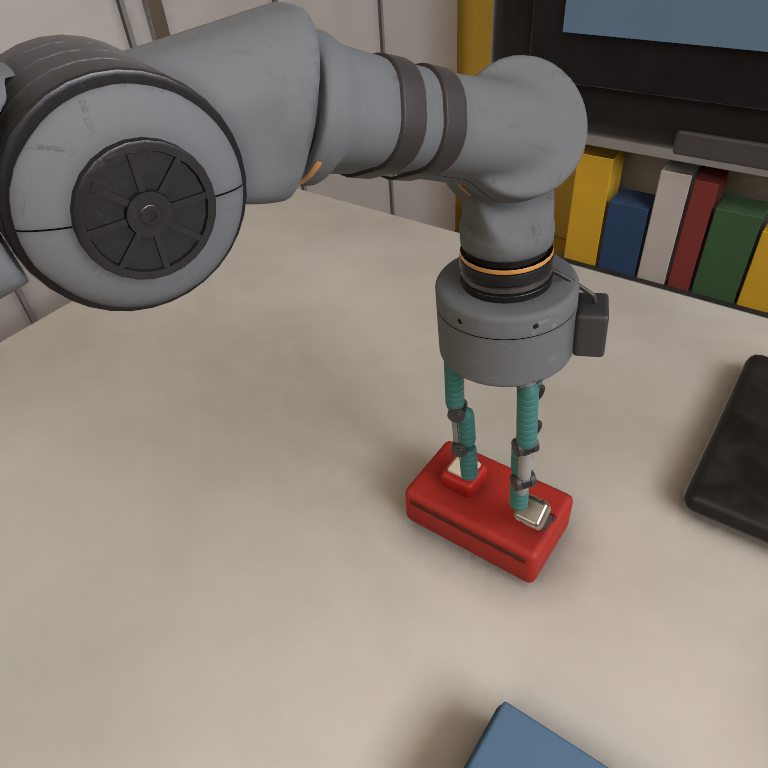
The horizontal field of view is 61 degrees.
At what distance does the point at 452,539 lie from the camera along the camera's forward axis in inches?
25.89

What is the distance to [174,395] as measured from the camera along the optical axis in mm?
869

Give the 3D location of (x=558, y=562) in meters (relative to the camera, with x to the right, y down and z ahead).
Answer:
(0.174, 0.178, 0.643)

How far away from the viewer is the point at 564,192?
2.274m

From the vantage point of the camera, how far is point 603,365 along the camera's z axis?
85.9 cm

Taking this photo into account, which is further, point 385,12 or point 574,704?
point 385,12

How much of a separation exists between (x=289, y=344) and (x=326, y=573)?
388 millimetres

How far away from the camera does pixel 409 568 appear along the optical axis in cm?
64.8

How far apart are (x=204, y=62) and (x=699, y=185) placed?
1.744 metres

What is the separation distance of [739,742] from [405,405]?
0.479m

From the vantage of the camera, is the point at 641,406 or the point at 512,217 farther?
the point at 641,406

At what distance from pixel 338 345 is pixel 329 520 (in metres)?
0.307

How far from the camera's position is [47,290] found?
1274mm

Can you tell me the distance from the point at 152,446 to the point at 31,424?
0.182 meters

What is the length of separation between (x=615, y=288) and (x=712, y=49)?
1.799ft

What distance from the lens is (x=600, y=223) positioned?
191.3 centimetres

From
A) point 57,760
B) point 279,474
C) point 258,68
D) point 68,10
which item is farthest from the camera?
point 68,10

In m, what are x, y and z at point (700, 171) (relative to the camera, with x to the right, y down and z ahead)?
(0.861, -0.578, 1.754)

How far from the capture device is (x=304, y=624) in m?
0.611

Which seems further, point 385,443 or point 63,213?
point 385,443

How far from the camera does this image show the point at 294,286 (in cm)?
105.3

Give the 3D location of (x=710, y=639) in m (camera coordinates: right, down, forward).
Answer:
(0.291, 0.228, 0.575)

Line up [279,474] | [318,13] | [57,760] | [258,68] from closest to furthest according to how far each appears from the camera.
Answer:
1. [258,68]
2. [57,760]
3. [279,474]
4. [318,13]
